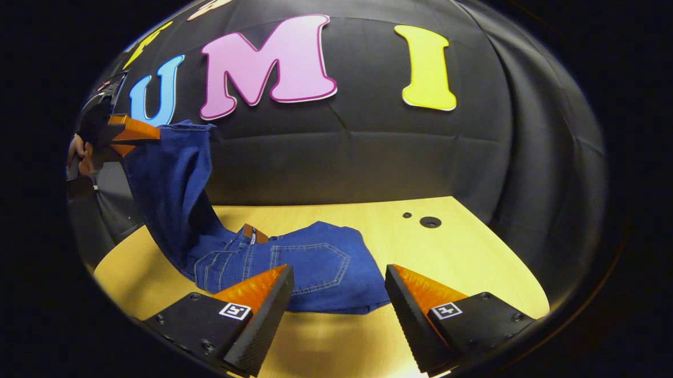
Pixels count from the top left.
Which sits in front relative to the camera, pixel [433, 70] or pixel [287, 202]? Pixel [433, 70].
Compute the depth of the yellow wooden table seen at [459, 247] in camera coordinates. 11.6 inches.
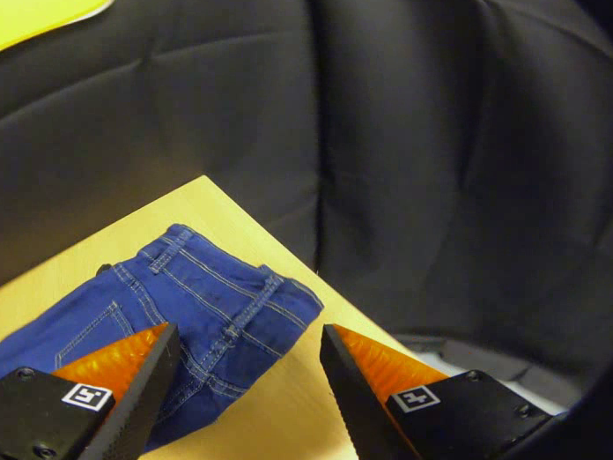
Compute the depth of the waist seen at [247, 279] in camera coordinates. 8.7 inches.
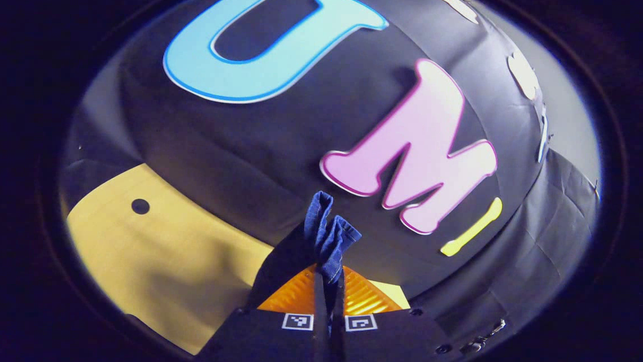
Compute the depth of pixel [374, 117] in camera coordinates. 9.7 inches.
